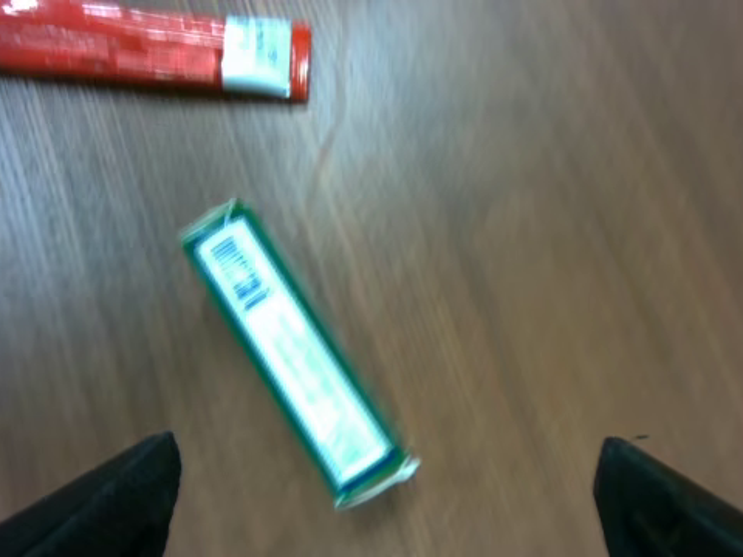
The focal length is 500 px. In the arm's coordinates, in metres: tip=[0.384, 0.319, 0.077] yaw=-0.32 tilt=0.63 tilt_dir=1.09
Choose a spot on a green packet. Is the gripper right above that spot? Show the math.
Green packet: pixel (362, 458)
Going straight down, the gripper lands at: (366, 431)
Error right in the picture ≈ -0.001 m
Error up in the picture ≈ -0.008 m
Picture right, in the arm's axes = (cos(yaw), sin(yaw)) = (cos(-0.32), sin(-0.32)) = (0.949, -0.315)
Picture up, in the arm's axes = (-sin(yaw), cos(yaw)) = (0.315, 0.949)
Move = error right × picture right + error up × picture up = -0.001 × (0.949, -0.315) + (-0.008) × (0.315, 0.949) = (-0.003, -0.007) m
Goal = tip + move = (0.384, 0.319) + (-0.003, -0.007) = (0.381, 0.312) m
Length of the move = √((-0.003)² + (-0.007)²) = 0.008 m
Lined up (within 0.02 m)? 0.008 < 0.02, so yes
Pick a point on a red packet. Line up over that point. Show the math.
Red packet: pixel (101, 41)
Going straight down, the gripper lands at: (366, 431)
Error right in the picture ≈ -0.097 m
Error up in the picture ≈ 0.134 m
Picture right, in the arm's axes = (cos(yaw), sin(yaw)) = (cos(-0.32), sin(-0.32)) = (0.949, -0.315)
Picture up, in the arm's axes = (-sin(yaw), cos(yaw)) = (0.315, 0.949)
Move = error right × picture right + error up × picture up = -0.097 × (0.949, -0.315) + 0.134 × (0.315, 0.949) = (-0.050, 0.158) m
Goal = tip + move = (0.384, 0.319) + (-0.050, 0.158) = (0.334, 0.477) m
Length of the move = √((-0.050)² + 0.158²) = 0.166 m
Lined up before moving (within 0.02 m)? 0.166 ≥ 0.02, so no
